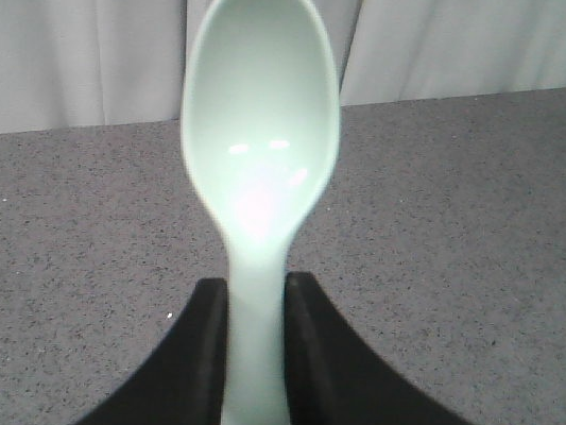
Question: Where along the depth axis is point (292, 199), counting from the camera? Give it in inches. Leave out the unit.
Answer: 5.2

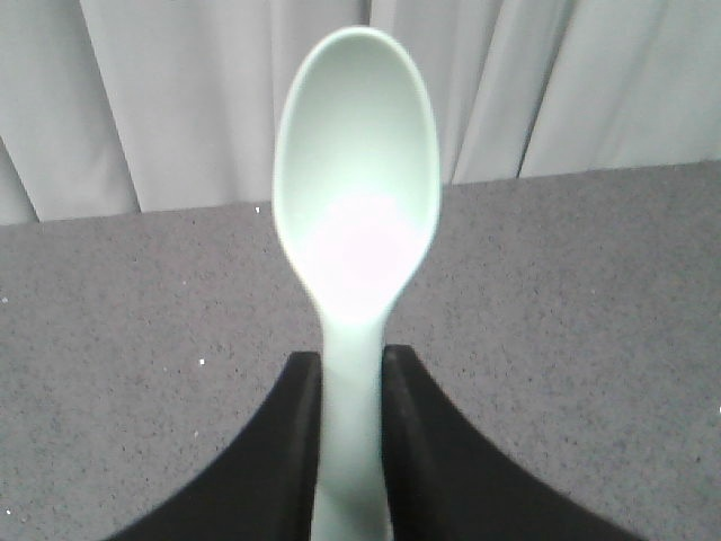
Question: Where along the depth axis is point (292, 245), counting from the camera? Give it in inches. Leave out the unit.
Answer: 5.0

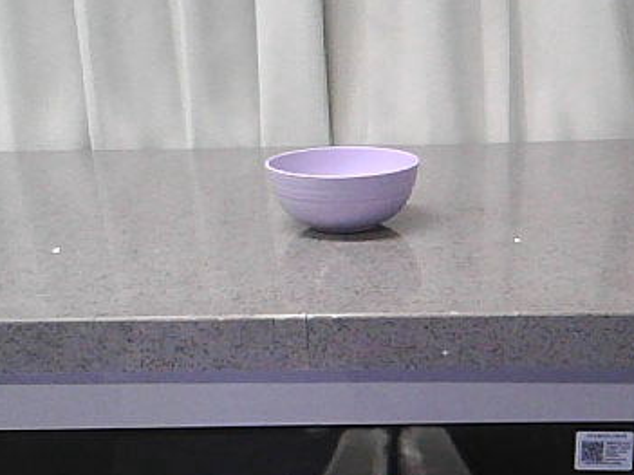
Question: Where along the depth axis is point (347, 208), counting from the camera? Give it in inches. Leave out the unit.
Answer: 28.8

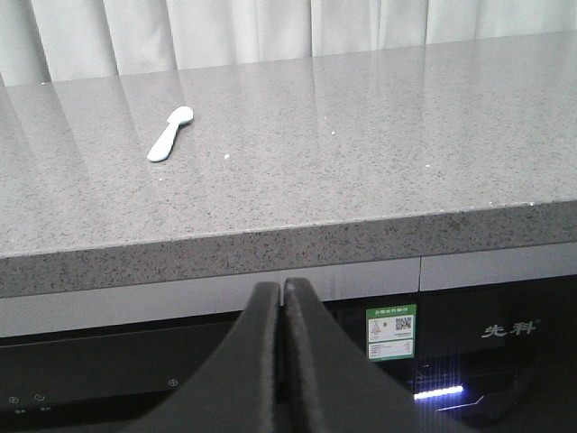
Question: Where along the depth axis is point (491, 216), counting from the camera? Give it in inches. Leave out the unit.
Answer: 13.5

